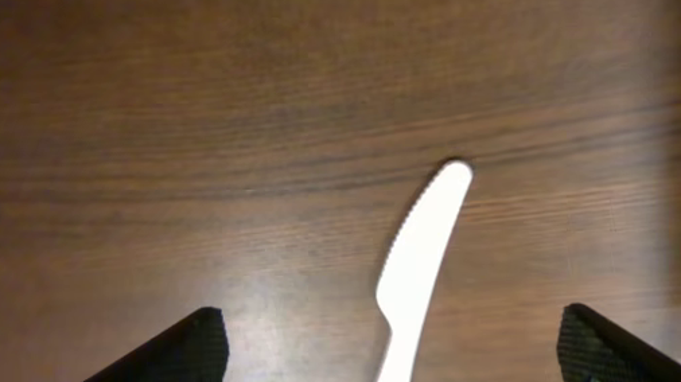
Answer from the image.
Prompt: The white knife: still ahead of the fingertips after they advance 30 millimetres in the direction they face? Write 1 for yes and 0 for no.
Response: 1

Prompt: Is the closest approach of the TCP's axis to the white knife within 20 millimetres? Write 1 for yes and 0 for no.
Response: 0

